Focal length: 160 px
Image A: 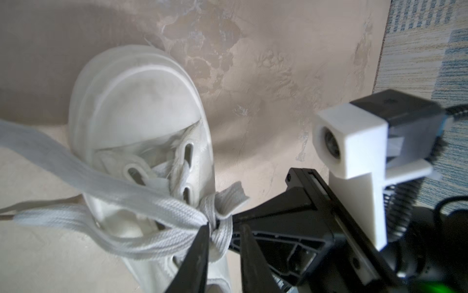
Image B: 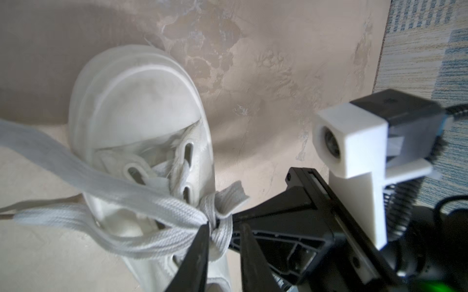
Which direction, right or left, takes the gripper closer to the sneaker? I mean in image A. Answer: left
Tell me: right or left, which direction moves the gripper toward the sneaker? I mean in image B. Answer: left
